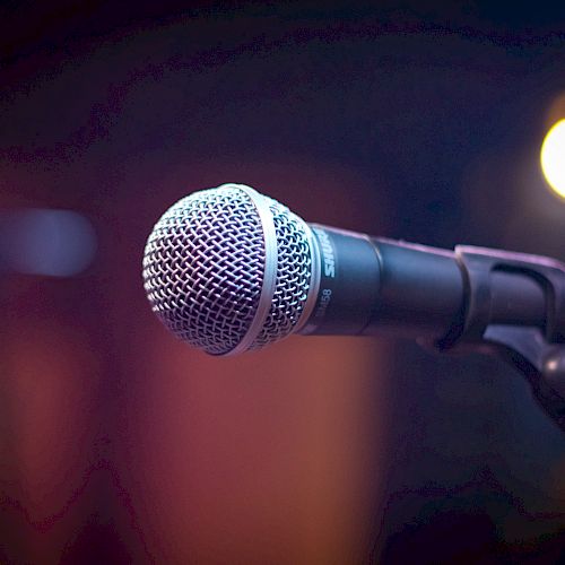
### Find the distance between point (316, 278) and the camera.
0.233 m

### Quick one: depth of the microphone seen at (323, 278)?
0.235 m

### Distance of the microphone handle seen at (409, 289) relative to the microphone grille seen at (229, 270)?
0.068 m

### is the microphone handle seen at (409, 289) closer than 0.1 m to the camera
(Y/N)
N

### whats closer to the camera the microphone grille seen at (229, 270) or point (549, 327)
the microphone grille seen at (229, 270)

